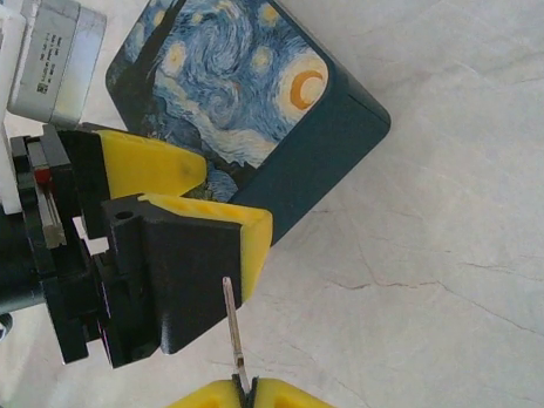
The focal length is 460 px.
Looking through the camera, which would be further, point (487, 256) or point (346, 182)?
point (346, 182)

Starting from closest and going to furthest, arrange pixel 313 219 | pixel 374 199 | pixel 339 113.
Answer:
pixel 339 113
pixel 374 199
pixel 313 219

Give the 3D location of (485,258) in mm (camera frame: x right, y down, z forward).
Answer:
(111, 29, 245)

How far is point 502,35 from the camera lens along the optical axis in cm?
26.0

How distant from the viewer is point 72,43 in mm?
164

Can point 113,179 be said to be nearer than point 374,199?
Yes

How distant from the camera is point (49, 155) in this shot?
0.190 meters

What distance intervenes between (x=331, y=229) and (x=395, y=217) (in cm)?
4.3

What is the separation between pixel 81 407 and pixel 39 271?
0.340m

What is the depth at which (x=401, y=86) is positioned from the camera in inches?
11.39

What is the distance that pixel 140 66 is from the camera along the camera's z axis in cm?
32.4

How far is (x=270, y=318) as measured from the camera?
0.316 metres

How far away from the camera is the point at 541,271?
0.753 ft

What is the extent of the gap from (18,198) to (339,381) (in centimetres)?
20.8

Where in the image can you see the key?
[236, 338]

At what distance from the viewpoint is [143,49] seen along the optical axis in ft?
1.065

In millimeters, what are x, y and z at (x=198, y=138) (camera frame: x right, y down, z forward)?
(-44, -39, 276)

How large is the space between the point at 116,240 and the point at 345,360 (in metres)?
0.181
